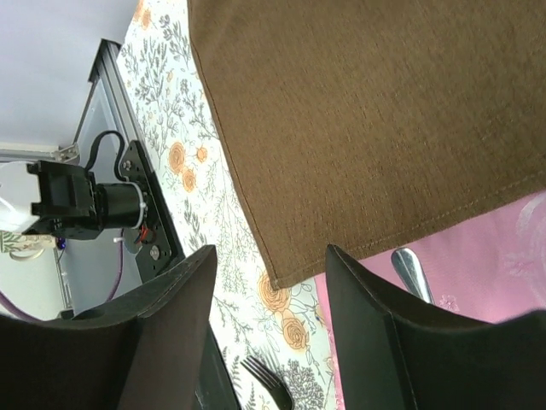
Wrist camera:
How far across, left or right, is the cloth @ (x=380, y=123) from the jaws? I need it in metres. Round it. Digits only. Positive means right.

0.07

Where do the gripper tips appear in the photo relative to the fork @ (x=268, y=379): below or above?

above

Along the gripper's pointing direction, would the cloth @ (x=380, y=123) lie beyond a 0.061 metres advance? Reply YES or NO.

YES

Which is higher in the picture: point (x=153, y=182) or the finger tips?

point (x=153, y=182)

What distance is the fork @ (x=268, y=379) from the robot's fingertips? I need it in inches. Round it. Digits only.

8

